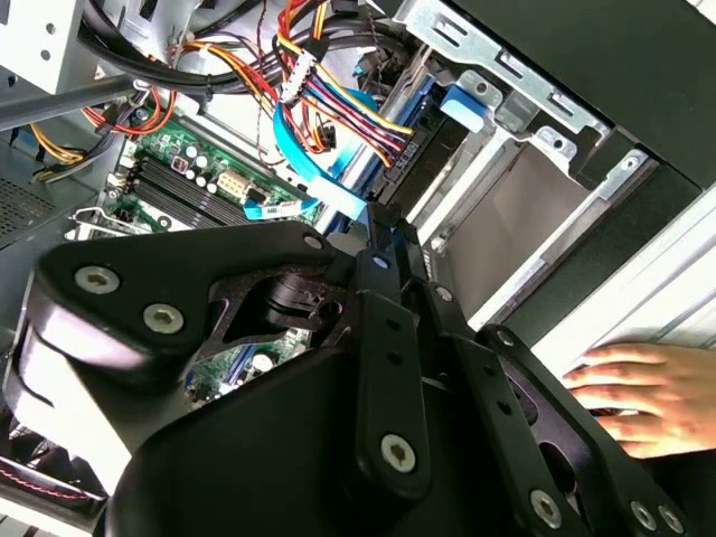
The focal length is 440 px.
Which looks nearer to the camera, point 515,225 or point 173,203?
point 515,225

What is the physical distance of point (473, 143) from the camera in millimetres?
175

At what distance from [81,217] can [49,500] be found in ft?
0.670

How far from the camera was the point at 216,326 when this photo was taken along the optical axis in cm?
9.3

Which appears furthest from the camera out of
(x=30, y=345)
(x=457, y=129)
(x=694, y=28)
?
(x=457, y=129)

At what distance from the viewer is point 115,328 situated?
64mm

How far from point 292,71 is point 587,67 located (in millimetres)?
97

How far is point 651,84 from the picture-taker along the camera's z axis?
0.451ft

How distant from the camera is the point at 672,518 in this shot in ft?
0.273

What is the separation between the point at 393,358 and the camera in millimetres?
85

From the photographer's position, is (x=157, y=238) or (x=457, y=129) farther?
(x=457, y=129)

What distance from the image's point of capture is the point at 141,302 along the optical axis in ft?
0.228

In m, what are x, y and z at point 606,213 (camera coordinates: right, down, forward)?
(0.092, -0.020, 0.161)

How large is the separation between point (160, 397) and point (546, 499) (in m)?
0.063

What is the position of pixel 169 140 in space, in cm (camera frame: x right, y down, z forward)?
(-13.7, -9.2, 32.2)

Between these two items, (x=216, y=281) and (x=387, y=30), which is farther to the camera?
(x=387, y=30)

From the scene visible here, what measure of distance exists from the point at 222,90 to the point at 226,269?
0.695ft

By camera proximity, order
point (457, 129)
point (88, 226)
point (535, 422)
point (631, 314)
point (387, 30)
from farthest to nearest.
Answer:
point (631, 314)
point (88, 226)
point (387, 30)
point (457, 129)
point (535, 422)

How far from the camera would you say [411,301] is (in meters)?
0.131

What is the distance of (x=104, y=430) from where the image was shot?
0.066 meters

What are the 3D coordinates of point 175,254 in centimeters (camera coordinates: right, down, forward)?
(-3.4, -0.2, 8.3)

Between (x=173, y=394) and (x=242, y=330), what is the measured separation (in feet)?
0.098
